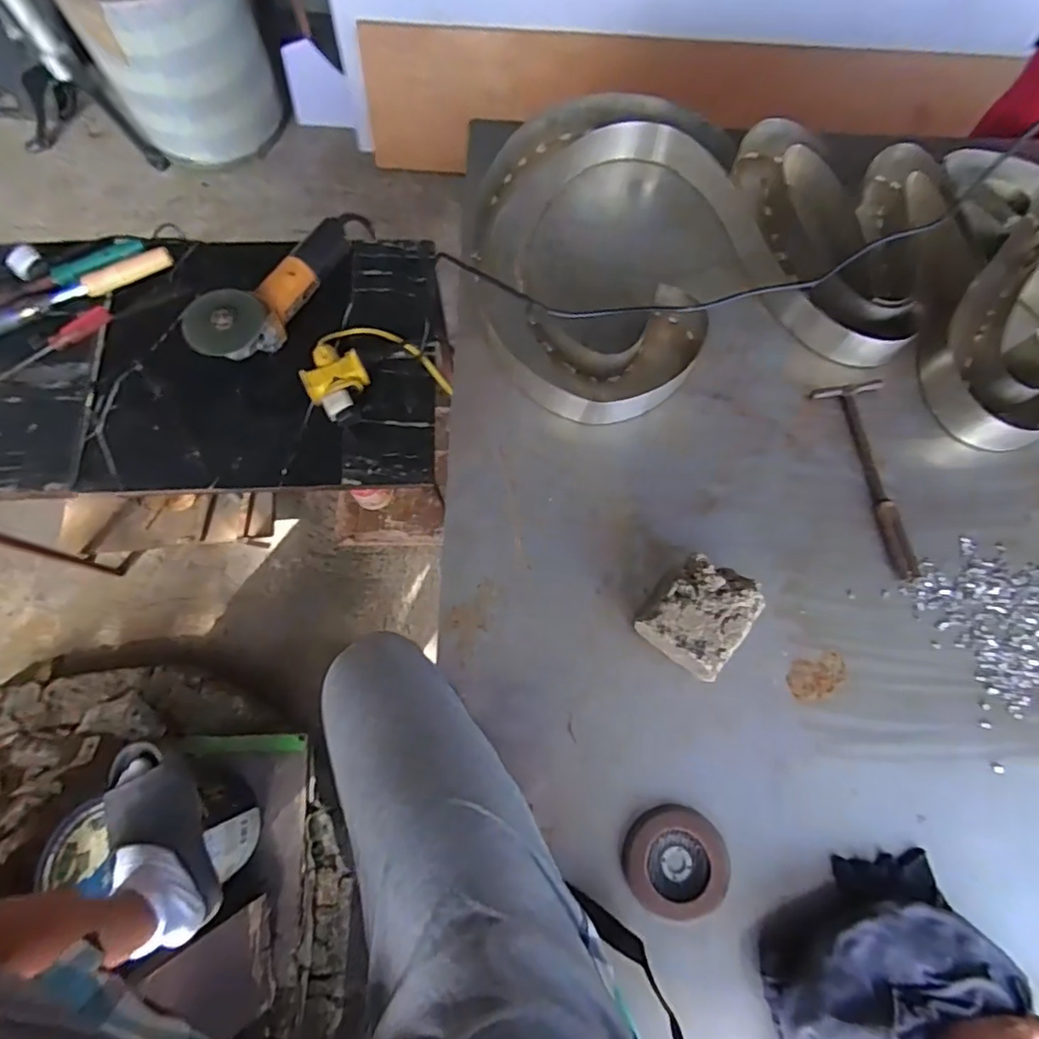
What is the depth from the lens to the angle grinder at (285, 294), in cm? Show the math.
Edge pixels: (187, 345), (373, 232)
Physical size parallel to the image plane ~ 31.3 cm
Size in the image = sqrt((373 - 187)**2 + (345 - 232)**2) = 218 px
Focal length ~ 590 px
Depth = focal length * physical size / size in the image = 590 * 31.3 / 218 = 84.7 cm
